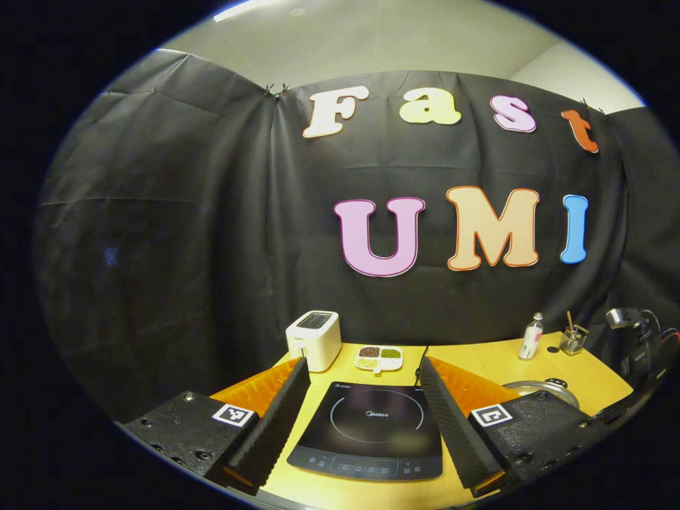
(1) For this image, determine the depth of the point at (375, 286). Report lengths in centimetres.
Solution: 77
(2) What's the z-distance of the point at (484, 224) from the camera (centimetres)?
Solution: 61
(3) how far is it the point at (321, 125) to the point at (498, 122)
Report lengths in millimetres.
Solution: 700
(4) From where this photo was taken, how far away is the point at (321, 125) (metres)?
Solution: 0.79
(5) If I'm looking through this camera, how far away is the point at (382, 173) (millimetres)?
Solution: 722
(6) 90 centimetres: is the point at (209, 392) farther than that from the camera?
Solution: no
